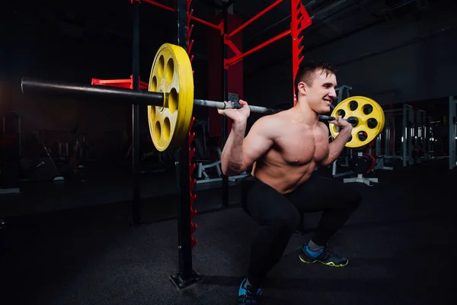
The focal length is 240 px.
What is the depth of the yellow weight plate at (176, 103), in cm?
79.5
